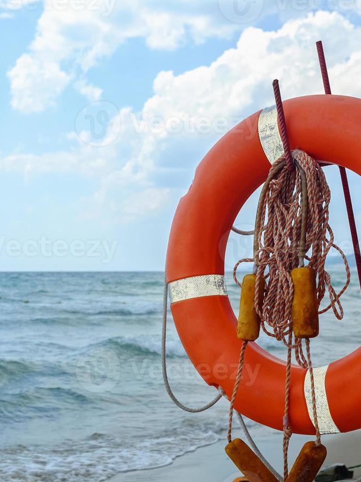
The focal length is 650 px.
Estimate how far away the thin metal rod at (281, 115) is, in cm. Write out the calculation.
Edges: (273, 79), (288, 160)
True size ≈ 26.2 cm
Apparent size = √((288 − 273)² + (160 − 79)²) = 82 px
Distance from the camera = focal length × true size / apparent size = 650 × 26.2 / 82 = 207.7 cm
